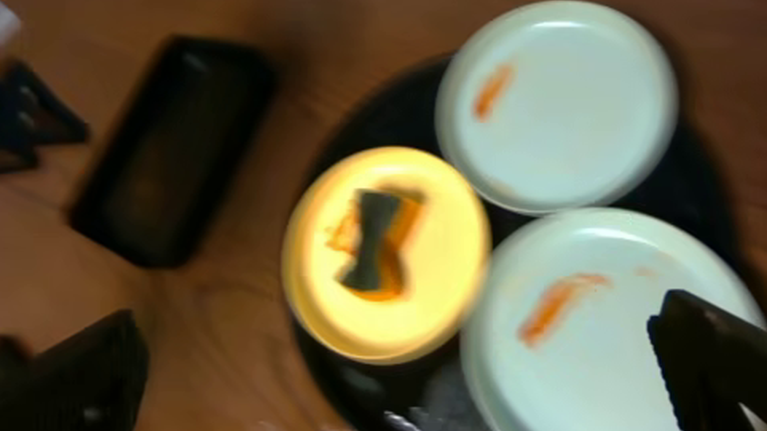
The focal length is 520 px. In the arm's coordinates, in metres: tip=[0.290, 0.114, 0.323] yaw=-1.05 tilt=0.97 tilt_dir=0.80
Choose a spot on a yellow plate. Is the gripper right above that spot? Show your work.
Yellow plate: pixel (447, 268)
Going straight down, the gripper lands at: (559, 404)
Gap right in the picture ≈ -0.076 m
Gap up in the picture ≈ 0.102 m
Picture right, in the arm's axes = (cos(yaw), sin(yaw)) = (cos(-1.05), sin(-1.05)) = (0.498, -0.867)
Picture up, in the arm's axes = (-sin(yaw), cos(yaw)) = (0.867, 0.498)
Move = gap right × picture right + gap up × picture up = -0.076 × (0.498, -0.867) + 0.102 × (0.867, 0.498) = (0.051, 0.117) m
Goal = tip + move = (0.290, 0.114) + (0.051, 0.117) = (0.341, 0.231) m
Distance to move = √(0.051² + 0.117²) = 0.128 m
Lined up (within 0.02 m)? 0.128 ≥ 0.02, so no
